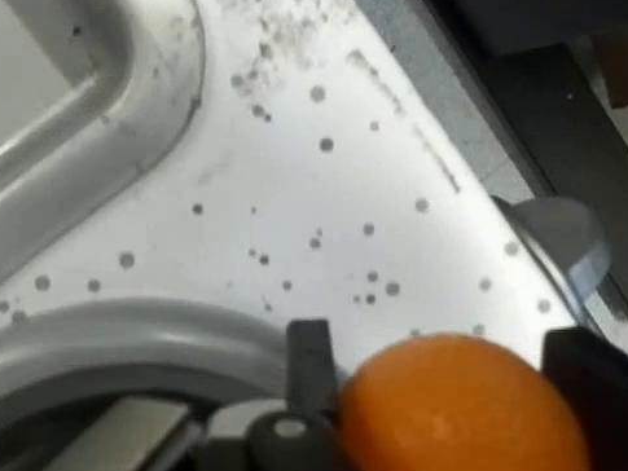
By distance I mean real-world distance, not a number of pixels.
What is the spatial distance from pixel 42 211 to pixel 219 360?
1.93 inches

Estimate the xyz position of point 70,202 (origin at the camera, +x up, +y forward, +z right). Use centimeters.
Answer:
(0.7, 20.0, -5.2)

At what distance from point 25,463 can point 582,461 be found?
0.387 feet

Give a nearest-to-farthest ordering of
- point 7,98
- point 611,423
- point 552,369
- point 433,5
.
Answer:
point 611,423, point 552,369, point 7,98, point 433,5

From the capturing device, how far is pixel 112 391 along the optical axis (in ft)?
0.649

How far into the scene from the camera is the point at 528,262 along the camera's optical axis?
215 mm

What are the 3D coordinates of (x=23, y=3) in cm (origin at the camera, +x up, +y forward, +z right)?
(6.0, 24.6, -7.5)

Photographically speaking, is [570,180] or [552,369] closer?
[552,369]

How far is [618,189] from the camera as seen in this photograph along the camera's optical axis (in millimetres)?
790

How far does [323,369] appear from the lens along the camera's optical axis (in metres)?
0.144

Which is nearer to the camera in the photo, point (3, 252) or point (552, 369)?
point (552, 369)

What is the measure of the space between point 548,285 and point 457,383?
0.276ft

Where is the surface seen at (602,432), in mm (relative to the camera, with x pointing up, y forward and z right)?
(-30, 146, 44)

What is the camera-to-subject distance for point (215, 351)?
0.658 ft

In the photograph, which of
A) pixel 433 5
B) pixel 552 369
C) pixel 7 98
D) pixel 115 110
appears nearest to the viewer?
pixel 552 369

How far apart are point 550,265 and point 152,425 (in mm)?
127

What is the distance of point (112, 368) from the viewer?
0.198 metres

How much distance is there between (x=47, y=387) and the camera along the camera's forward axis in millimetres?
197

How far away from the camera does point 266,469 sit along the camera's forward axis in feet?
0.376

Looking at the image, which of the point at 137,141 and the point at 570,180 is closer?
the point at 137,141

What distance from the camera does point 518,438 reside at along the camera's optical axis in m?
0.133

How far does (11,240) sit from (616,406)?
126 millimetres
